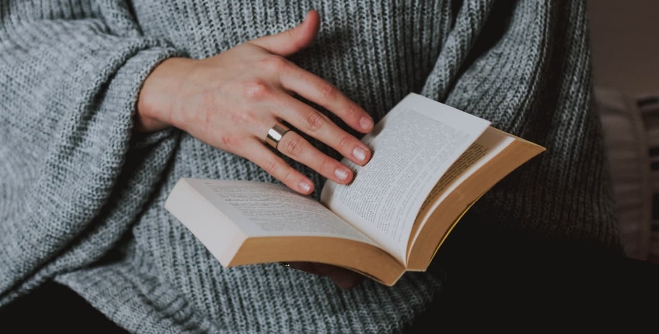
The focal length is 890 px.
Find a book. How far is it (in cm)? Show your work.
Location: (368, 206)
Edges: (202, 240), (544, 148)
Apparent size = √((544 - 202)² + (240 - 148)²) = 354 px
Actual size ≈ 25.5 cm
Distance from the camera = focal length · actual size / apparent size = 890 · 25.5 / 354 = 64.1 cm
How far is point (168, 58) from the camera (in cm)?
74.8
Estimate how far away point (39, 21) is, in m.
0.786
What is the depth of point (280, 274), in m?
0.781
